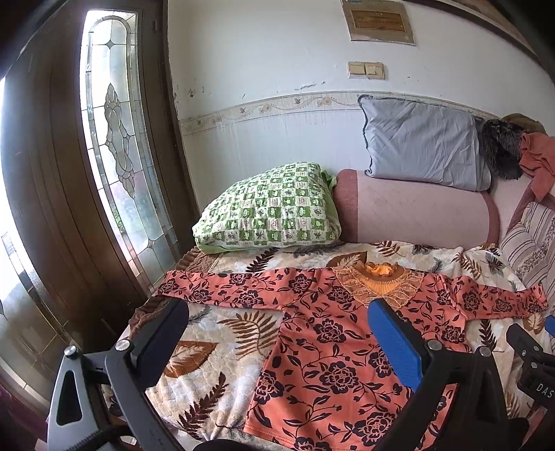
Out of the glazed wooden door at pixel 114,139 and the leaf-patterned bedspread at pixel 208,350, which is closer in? The leaf-patterned bedspread.
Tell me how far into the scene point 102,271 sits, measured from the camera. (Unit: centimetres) ~68.6 centimetres.
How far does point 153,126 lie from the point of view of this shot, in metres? ~0.872 metres.
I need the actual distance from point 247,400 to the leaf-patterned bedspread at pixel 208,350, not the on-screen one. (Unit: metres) ~0.161 metres.
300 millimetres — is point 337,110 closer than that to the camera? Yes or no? No.
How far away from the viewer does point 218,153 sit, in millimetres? ~1138 millimetres.
